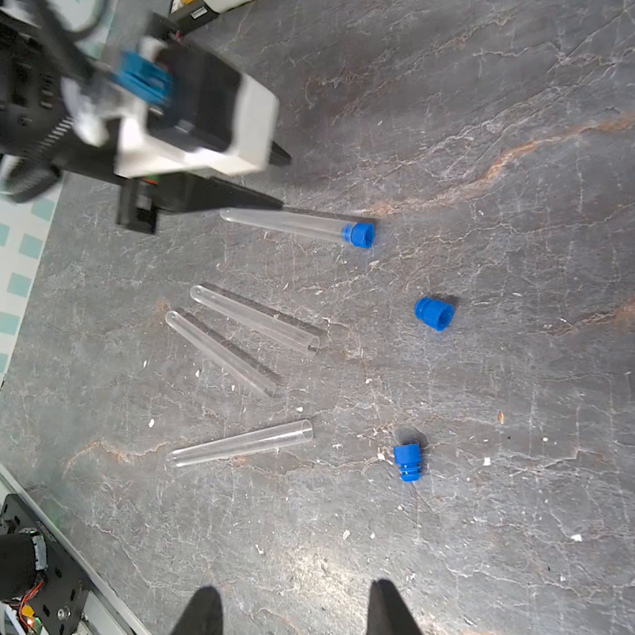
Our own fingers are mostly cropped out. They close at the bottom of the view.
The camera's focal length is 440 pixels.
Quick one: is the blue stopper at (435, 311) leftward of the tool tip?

No.

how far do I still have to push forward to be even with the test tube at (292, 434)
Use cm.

21.3 centimeters.

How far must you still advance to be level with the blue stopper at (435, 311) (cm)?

It's 19.4 centimeters.

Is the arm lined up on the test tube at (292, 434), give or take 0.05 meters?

No.

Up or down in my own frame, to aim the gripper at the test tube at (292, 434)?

It's down in the gripper's frame.

